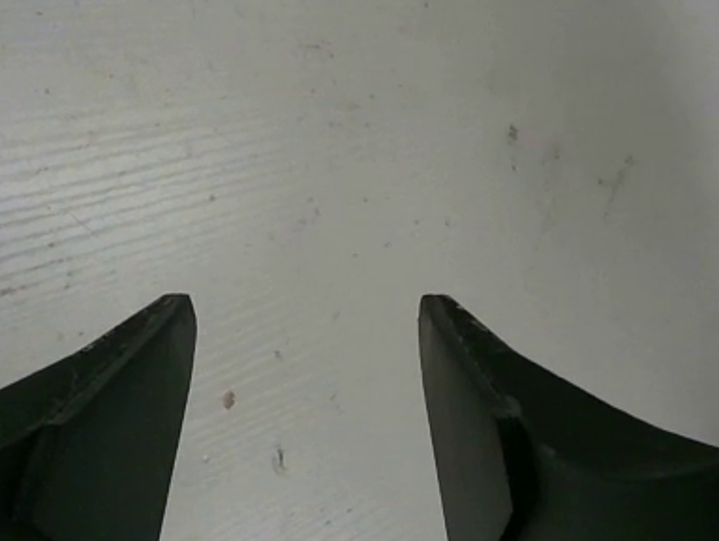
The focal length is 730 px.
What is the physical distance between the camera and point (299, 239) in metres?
0.276

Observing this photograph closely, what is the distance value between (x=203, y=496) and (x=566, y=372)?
19.0 centimetres

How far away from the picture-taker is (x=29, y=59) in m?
0.226

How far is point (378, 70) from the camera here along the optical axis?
0.317 m

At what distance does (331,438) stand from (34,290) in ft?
0.380

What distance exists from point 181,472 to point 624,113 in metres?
0.327

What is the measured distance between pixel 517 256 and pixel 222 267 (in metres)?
0.154

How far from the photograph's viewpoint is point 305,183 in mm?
282

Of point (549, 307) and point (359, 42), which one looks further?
point (549, 307)

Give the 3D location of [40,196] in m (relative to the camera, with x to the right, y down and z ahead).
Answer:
(-0.099, -0.023, 0.221)

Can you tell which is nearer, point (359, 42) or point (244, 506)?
point (244, 506)

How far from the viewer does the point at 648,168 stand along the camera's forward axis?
0.433 metres

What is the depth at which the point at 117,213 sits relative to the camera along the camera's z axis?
0.235 meters

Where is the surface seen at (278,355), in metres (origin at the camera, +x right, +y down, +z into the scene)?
(-0.029, 0.030, 0.261)

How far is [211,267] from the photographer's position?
25.2cm

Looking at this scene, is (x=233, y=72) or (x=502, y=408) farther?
(x=233, y=72)

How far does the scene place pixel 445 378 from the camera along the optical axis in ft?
0.392

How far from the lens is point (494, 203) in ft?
1.134

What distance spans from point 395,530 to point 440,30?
0.731 ft

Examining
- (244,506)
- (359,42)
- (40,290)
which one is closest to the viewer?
(40,290)

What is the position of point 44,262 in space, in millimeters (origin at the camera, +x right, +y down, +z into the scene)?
(-96, -3, 218)

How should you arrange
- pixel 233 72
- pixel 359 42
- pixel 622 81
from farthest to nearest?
pixel 622 81, pixel 359 42, pixel 233 72

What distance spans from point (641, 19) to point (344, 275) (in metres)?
0.303
